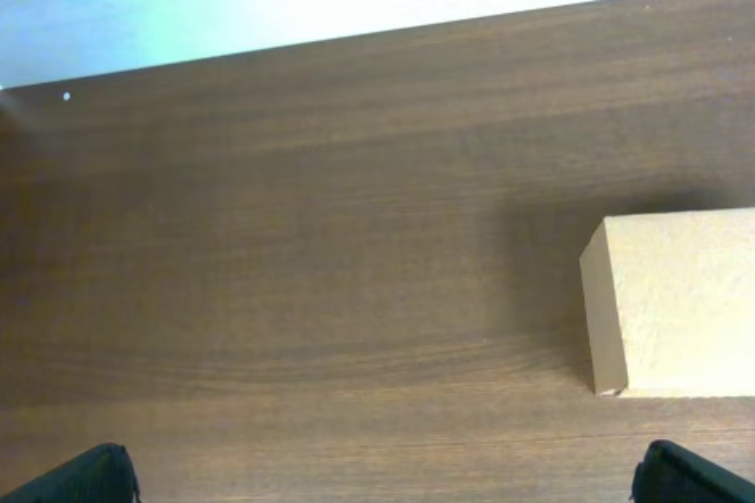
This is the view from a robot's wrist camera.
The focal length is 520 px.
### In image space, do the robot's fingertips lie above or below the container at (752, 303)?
In the shot, the robot's fingertips are below the container at (752, 303).

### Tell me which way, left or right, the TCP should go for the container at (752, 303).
Pretty sure it's right.

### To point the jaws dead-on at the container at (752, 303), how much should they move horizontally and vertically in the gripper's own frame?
It's 26.0 cm right and 10.2 cm down.

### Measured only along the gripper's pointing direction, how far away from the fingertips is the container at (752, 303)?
Approximately 26.0 cm.

